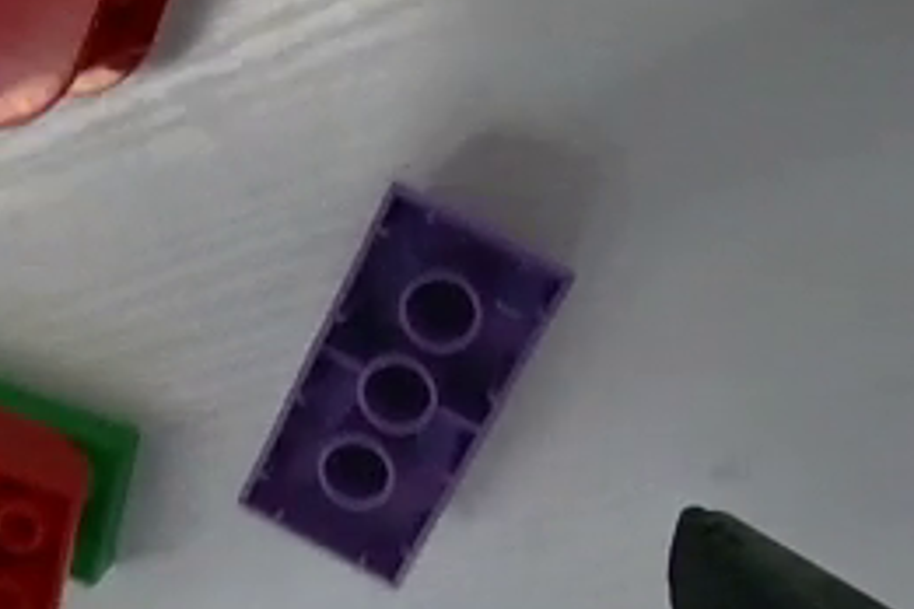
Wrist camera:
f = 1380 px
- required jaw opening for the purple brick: 0.030 meters
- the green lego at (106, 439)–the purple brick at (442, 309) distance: 0.075 meters
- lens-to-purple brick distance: 0.216 meters
